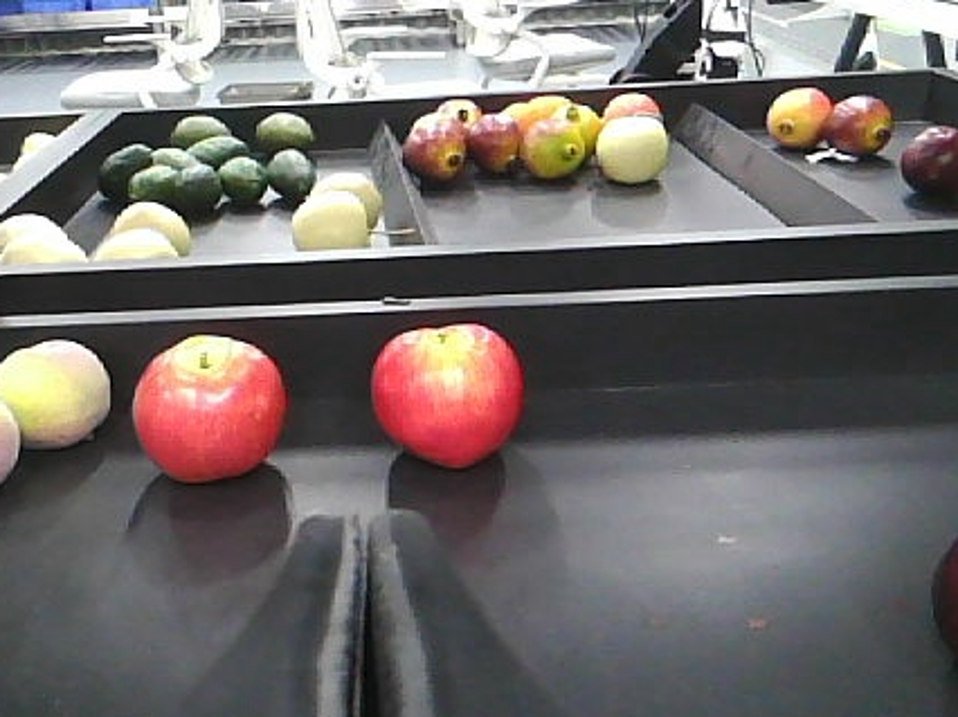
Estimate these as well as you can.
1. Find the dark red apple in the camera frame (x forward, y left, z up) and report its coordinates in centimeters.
69.1, -5.4, -4.7
